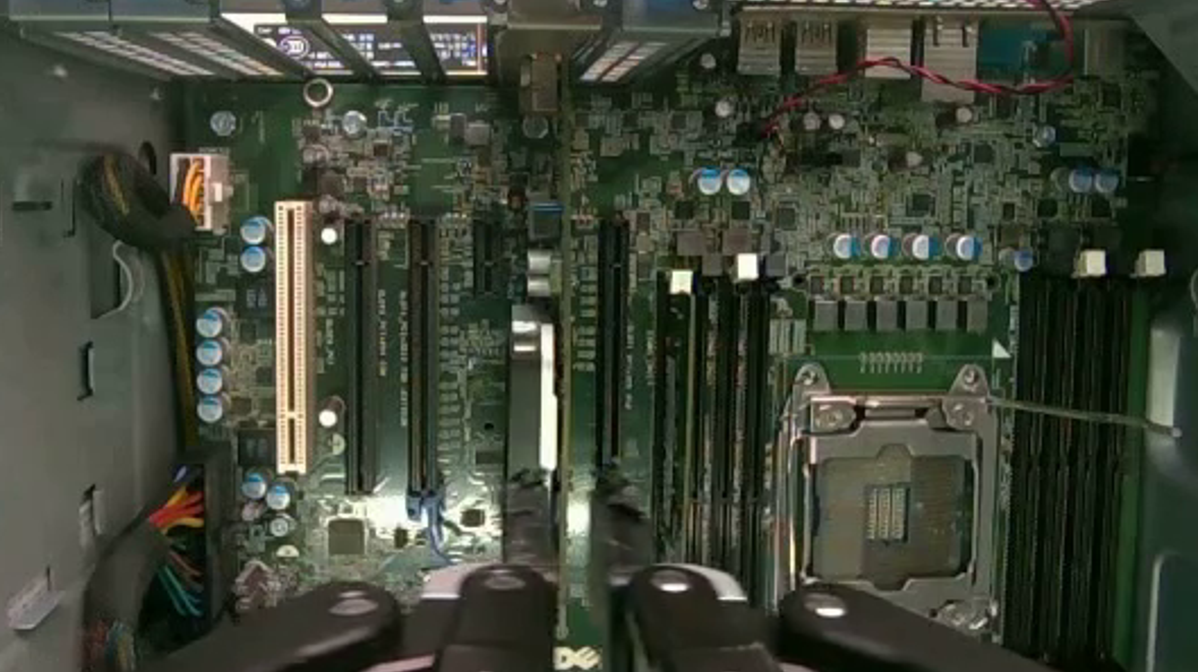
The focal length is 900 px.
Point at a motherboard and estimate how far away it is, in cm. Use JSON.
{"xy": [678, 286], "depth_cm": 27.6}
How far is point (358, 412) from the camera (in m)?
0.292
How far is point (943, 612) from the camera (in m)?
0.302
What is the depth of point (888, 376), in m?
0.300
